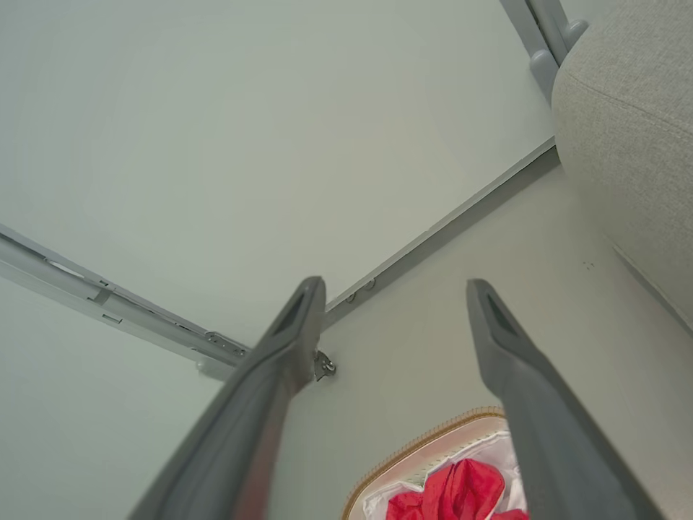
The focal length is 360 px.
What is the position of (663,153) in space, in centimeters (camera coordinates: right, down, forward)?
(23.1, -7.9, 23.9)

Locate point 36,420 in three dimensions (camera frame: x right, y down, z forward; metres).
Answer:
(-0.537, 0.278, 0.631)

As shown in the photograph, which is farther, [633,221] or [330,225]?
[330,225]

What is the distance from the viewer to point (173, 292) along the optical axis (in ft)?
3.160

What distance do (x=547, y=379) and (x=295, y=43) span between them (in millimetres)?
683

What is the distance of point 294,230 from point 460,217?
1.392 feet

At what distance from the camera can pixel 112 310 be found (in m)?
0.896

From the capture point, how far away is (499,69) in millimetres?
643

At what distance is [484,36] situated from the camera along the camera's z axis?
612mm

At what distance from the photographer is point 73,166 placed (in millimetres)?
734

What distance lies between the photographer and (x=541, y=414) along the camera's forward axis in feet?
0.206

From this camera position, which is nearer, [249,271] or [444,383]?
[444,383]

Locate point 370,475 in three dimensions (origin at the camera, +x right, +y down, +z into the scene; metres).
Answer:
(0.033, 0.304, 0.480)

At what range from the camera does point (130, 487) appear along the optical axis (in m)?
0.659

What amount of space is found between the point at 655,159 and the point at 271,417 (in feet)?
1.056

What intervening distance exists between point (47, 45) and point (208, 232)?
0.399 meters

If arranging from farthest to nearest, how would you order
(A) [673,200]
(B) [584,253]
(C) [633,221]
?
(B) [584,253]
(C) [633,221]
(A) [673,200]

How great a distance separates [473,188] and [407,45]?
0.317 metres

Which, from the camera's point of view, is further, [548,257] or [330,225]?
[330,225]

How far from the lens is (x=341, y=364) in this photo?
942 mm

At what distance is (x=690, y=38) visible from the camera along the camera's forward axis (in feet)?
0.767

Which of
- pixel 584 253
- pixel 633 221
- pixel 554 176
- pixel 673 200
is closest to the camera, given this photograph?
pixel 673 200

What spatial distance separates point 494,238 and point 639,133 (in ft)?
1.733
